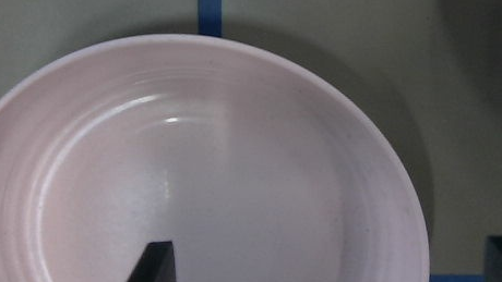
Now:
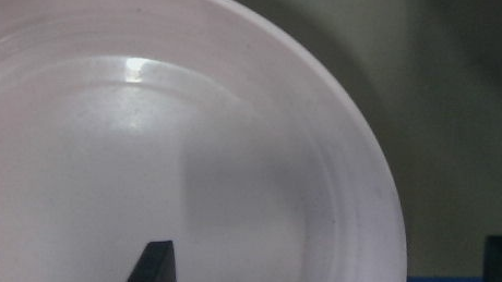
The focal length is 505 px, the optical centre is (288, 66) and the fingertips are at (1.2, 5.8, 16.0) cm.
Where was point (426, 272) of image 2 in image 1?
[446, 270]
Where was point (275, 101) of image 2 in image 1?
[320, 134]
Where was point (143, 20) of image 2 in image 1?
[215, 70]
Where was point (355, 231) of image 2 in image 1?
[386, 238]
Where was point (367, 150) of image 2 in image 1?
[396, 174]
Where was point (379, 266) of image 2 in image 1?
[409, 268]
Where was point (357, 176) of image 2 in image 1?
[388, 195]
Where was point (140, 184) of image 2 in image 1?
[208, 200]
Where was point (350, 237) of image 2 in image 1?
[382, 243]
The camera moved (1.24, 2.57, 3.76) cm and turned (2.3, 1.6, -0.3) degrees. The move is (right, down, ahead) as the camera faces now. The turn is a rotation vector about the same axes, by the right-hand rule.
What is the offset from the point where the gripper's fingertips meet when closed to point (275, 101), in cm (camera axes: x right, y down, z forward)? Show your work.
Match in image 1: (320, 134)
Lens distortion: small
Without the rotation = (320, 134) rotated by (-2.3, -1.6, 0.3) degrees = (306, 155)
Shift in y = 155 - 101 = 54 px
Pixels from centre = 155 - 66 = 89 px
Depth = (focal length · move down - pixels from centre · move ahead) / shift = (505 · 2.57 - 89 · 3.76) / 54 = (1297.85 - 334.64) / 54 = 963.21 / 54 = 17.8 cm
Right of the camera = (x - centre x) · depth / focal length = (275 - 288) · 17.8 / 505 = -0.5 cm
Down from the camera = (y - centre y) · depth / focal length = (101 - 66) · 17.8 / 505 = 1.2 cm
Offset = (right, down, depth) - fingertips = (-0.5, 1.2, 17.8) - (1.2, 5.8, 16.0) = (-1.7, -4.6, 1.8) cm
Would the fingertips close on that exact spot? no
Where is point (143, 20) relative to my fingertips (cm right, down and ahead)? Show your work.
Match in image 1: (215, 70)
Lens distortion: small
Without the rotation = (215, 70) rotated by (-2.3, -1.6, 0.3) degrees = (200, 90)
Shift in y = 90 - 20 = 70 px
Pixels from centre = 90 - 66 = 24 px
Depth = (focal length · move down - pixels from centre · move ahead) / shift = (505 · 2.57 - 24 · 3.76) / 70 = (1297.85 - 90.24) / 70 = 1207.61 / 70 = 17.3 cm
Right of the camera = (x - centre x) · depth / focal length = (143 - 288) · 17.3 / 505 = -5.0 cm
Down from the camera = (y - centre y) · depth / focal length = (20 - 66) · 17.3 / 505 = -1.6 cm
Offset = (right, down, depth) - fingertips = (-5.0, -1.6, 17.3) - (1.2, 5.8, 16.0) = (-6.2, -7.4, 1.3) cm
Would the fingertips close on that exact spot? no
